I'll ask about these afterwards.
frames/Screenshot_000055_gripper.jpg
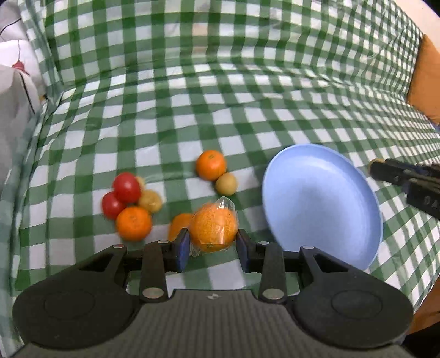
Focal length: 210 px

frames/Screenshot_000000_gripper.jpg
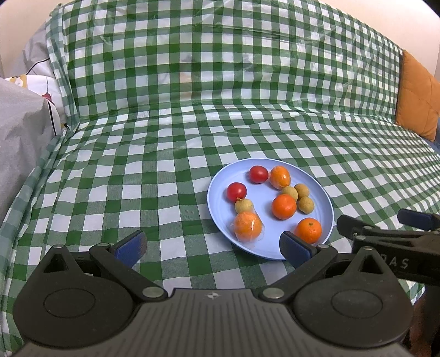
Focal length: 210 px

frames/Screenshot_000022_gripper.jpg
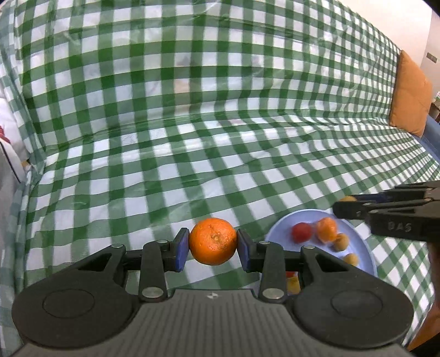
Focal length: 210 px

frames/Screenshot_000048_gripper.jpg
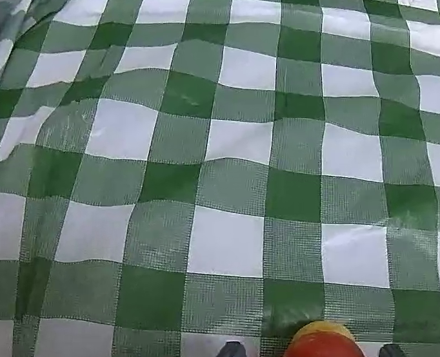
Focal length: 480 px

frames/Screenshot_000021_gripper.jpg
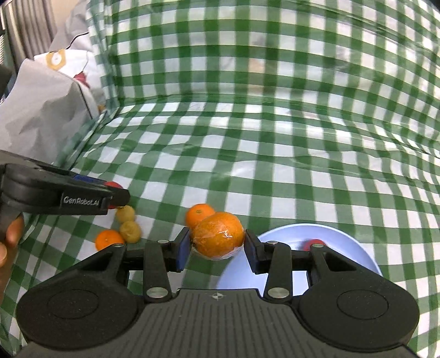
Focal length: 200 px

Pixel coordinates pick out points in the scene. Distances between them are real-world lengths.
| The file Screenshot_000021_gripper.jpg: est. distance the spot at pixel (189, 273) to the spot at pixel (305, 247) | 5 inches |
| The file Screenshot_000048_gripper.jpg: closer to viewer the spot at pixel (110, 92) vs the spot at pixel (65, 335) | The spot at pixel (65, 335) |
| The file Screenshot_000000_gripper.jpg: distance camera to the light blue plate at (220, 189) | 13 inches |
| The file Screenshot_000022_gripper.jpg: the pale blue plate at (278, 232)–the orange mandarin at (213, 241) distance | 7 inches |
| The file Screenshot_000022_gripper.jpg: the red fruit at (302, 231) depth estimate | 11 inches |
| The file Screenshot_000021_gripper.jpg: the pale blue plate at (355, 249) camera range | 8 inches |
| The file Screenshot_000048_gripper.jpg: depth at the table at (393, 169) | 10 inches |
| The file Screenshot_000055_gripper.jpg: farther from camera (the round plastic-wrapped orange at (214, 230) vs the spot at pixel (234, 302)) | The round plastic-wrapped orange at (214, 230) |
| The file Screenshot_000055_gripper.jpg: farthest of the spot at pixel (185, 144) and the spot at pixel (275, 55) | The spot at pixel (275, 55) |
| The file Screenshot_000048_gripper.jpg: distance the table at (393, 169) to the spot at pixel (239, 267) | 4 inches |
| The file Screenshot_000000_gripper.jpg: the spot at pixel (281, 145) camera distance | 18 inches |
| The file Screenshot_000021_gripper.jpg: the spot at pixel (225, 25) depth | 13 inches |
